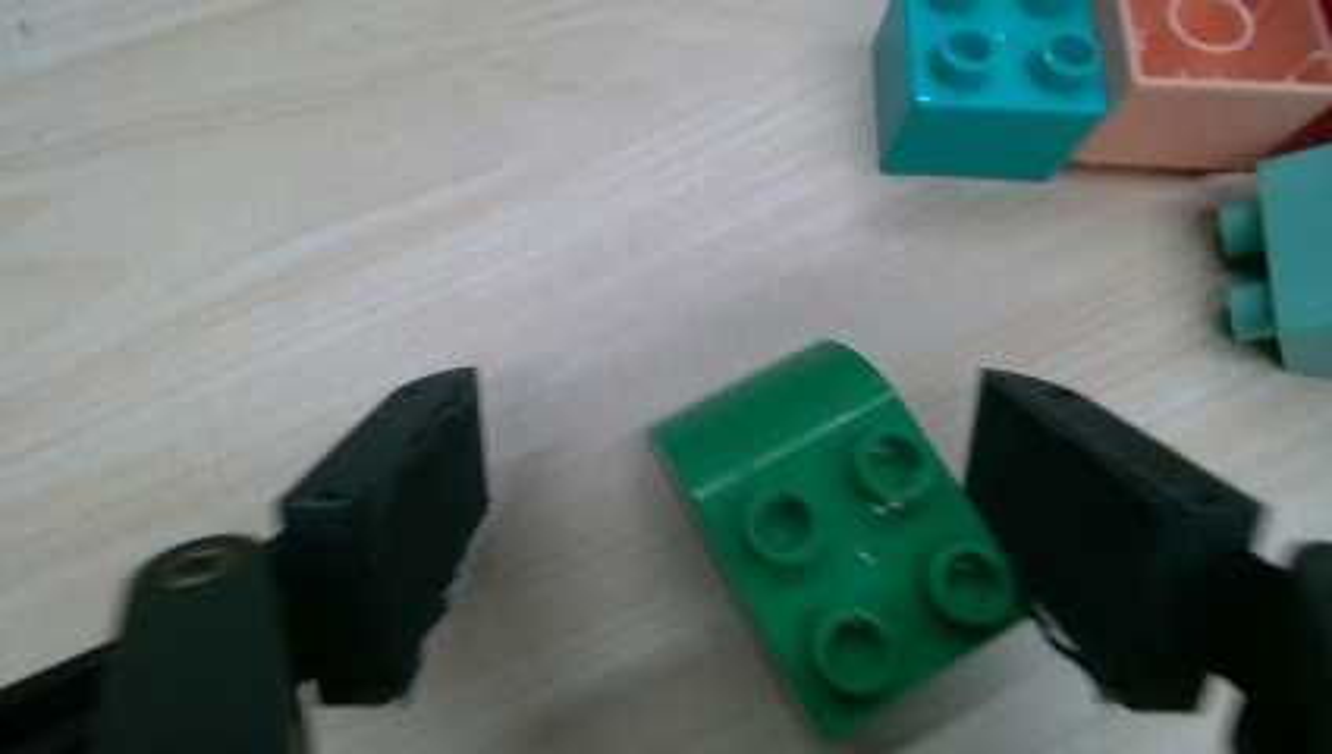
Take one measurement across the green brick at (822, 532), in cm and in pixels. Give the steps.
Real size ≈ 3.0 cm
Opposite edges: (736, 589), (938, 458)
Apparent size = √((938 - 736)² + (589 - 458)²) = 241 px
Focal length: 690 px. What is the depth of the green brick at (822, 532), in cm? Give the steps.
Distance from the camera = focal length × real size / apparent size = 690 × 3.0 / 241 = 8.6 cm
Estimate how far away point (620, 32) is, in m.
0.14
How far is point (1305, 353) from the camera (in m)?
0.11
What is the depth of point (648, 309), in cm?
12.0
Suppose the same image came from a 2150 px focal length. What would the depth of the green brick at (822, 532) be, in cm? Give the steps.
Distance from the camera = focal length × real size / apparent size = 2150 × 3.0 / 241 = 26.8 cm
